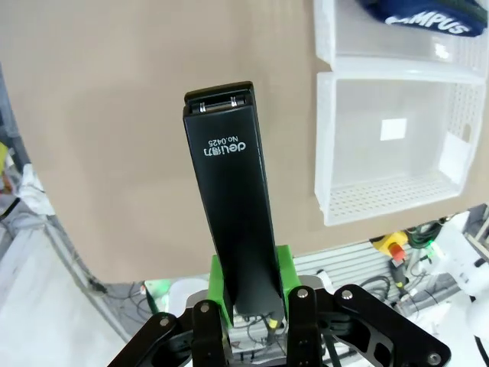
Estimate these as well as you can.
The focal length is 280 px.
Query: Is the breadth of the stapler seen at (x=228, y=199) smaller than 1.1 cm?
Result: Nope.
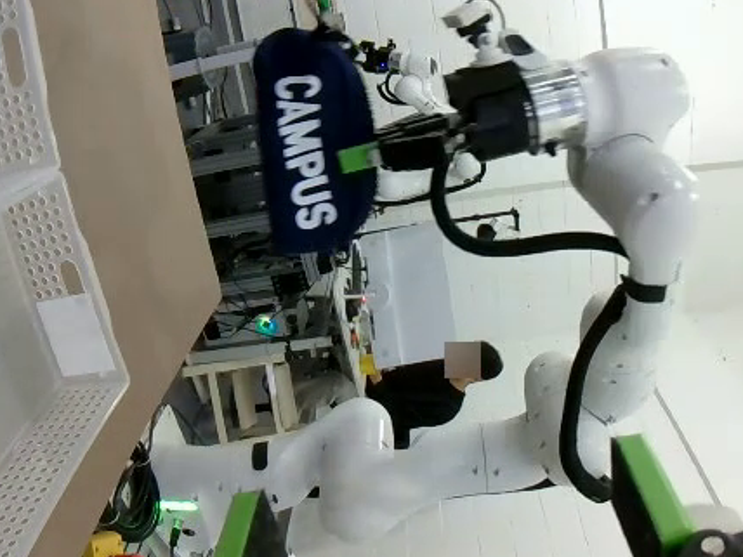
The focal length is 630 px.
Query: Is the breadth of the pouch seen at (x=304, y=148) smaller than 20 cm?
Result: Yep.
